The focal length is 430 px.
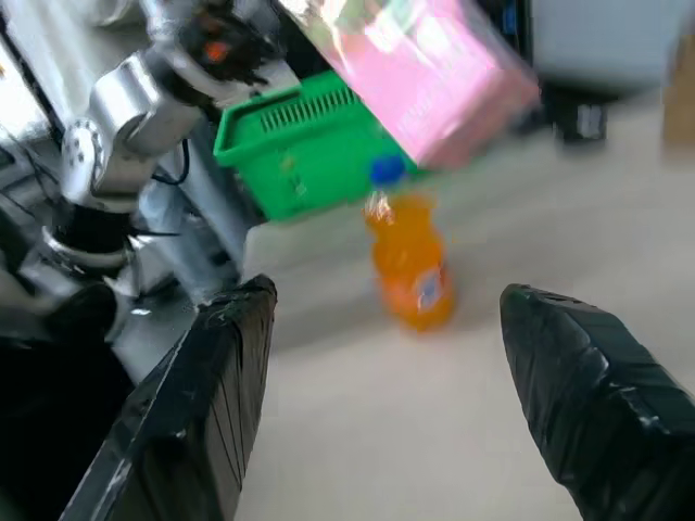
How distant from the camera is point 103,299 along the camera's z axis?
374mm

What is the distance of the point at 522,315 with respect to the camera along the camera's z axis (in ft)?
0.29

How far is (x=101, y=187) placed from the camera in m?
0.33

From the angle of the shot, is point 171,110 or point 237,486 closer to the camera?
point 237,486

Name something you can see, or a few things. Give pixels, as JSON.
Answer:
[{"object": "basket", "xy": [316, 141]}]

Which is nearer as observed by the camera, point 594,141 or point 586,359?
point 586,359

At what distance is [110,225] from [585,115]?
54.6cm

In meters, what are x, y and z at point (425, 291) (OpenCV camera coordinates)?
(0.064, 0.024, 0.337)

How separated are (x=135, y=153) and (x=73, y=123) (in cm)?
5.4

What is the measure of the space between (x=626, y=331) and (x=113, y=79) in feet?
1.14

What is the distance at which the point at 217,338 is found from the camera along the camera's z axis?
69mm

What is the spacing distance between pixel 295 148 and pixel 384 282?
0.990ft

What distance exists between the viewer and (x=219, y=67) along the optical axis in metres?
0.29

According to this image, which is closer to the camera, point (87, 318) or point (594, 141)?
point (87, 318)

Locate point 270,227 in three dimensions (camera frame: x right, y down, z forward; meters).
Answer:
(-0.103, -0.048, 0.617)

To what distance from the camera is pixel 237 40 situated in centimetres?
28.9

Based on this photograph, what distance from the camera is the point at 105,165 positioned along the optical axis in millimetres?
321

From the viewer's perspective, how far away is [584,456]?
66 mm
